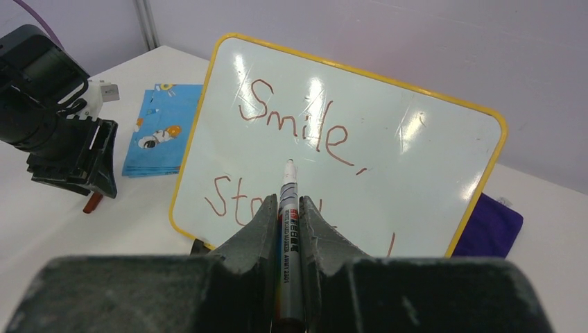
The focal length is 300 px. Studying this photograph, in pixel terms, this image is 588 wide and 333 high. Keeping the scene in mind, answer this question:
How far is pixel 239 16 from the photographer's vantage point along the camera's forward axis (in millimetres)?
724

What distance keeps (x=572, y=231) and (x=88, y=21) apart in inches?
43.84

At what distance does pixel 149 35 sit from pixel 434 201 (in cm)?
91.4

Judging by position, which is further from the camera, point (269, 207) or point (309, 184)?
point (309, 184)

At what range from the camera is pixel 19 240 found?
0.423 meters

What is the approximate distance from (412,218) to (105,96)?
1.471ft

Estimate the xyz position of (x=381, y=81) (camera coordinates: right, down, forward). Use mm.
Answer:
(96, -93, 324)

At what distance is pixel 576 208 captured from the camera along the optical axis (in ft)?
1.802

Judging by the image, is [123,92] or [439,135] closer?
[439,135]

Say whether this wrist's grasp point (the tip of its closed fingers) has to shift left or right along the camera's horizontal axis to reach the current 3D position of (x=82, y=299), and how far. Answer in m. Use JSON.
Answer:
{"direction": "left", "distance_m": 0.021}

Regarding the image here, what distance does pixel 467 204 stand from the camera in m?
0.310

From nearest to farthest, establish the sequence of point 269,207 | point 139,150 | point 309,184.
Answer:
point 269,207 < point 309,184 < point 139,150

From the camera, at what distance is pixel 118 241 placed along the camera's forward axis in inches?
17.05

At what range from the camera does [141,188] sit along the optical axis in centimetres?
50.6

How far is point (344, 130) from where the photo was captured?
340 millimetres

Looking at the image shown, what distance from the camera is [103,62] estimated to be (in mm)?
808

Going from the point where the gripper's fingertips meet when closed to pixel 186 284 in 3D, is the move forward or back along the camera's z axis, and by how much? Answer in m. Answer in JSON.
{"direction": "back", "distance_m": 0.116}

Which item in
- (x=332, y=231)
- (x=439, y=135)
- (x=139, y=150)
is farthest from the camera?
(x=139, y=150)

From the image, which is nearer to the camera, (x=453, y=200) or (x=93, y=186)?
(x=453, y=200)

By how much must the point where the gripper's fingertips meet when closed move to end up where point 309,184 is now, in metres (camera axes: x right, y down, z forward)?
(0.022, 0.004, 0.208)

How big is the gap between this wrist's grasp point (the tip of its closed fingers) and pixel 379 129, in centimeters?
21.2

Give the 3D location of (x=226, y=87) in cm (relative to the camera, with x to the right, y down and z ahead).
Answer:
(-8.4, -10.2, 37.9)

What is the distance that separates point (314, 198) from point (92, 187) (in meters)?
0.307

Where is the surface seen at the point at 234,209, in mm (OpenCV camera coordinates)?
(-75, 55, 390)

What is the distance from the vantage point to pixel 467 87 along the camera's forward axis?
0.585 m

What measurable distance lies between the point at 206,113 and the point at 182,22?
0.570 metres

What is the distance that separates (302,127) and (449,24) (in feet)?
1.282
